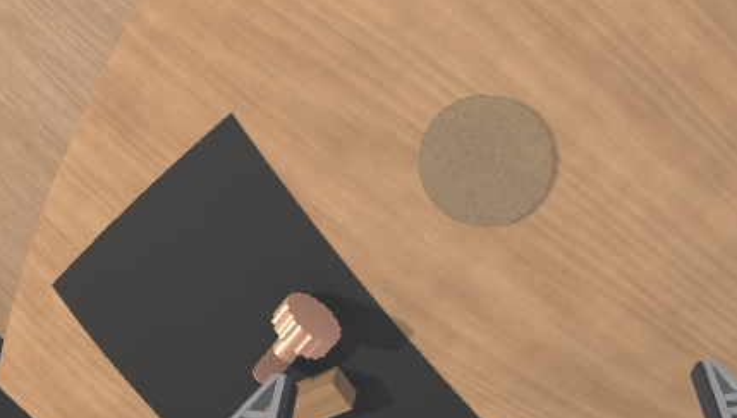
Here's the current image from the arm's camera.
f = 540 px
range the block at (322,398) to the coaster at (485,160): 22.1cm
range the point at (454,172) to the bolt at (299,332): 15.3cm
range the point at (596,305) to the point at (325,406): 22.5cm
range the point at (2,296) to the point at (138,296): 128.0cm
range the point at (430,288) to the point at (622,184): 15.9cm
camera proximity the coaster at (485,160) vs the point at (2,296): the coaster at (485,160)
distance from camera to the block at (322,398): 40.5cm
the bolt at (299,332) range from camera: 36.3cm
